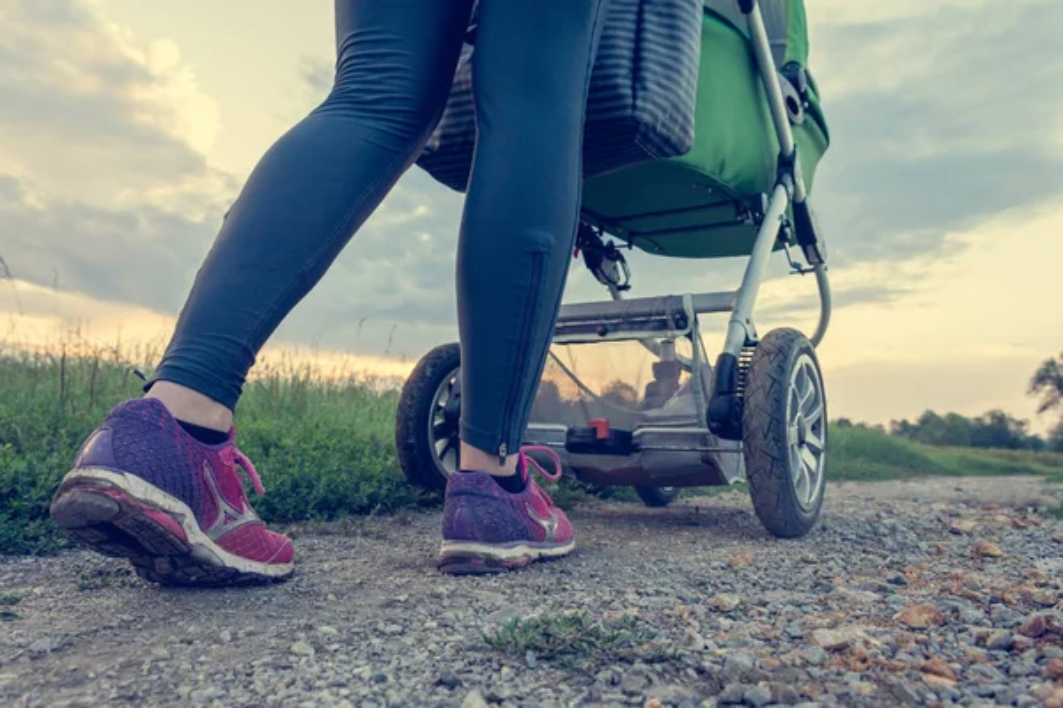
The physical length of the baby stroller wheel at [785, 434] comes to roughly 0.28 metres.
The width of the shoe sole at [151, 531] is 0.08 metres.
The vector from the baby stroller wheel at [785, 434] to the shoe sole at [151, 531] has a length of 0.87 metres.
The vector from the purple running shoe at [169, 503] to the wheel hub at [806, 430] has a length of 1.03 metres.
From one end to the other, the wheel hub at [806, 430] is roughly 0.22 metres.
